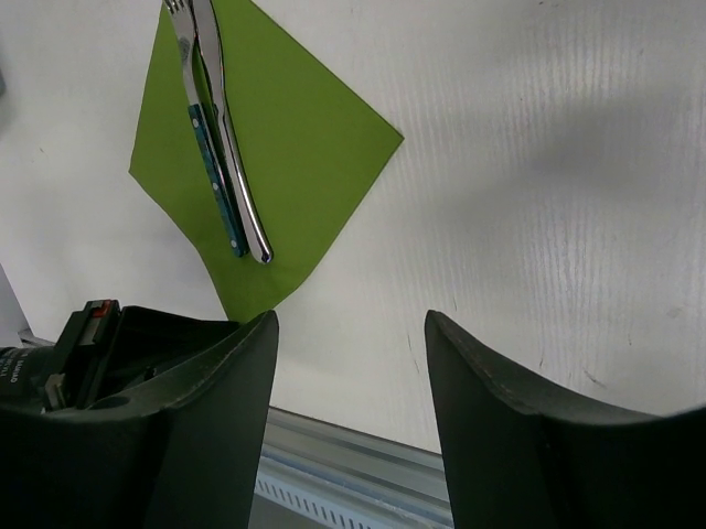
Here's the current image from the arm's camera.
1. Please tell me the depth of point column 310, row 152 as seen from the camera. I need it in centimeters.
about 27.9 cm
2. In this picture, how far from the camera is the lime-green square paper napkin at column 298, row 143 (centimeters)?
about 28.1 cm
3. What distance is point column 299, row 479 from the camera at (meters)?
about 0.424 m
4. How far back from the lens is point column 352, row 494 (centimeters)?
about 38.8 cm
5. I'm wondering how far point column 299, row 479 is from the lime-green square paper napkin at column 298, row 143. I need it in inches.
about 13.0 in
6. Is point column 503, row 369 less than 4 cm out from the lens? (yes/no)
no
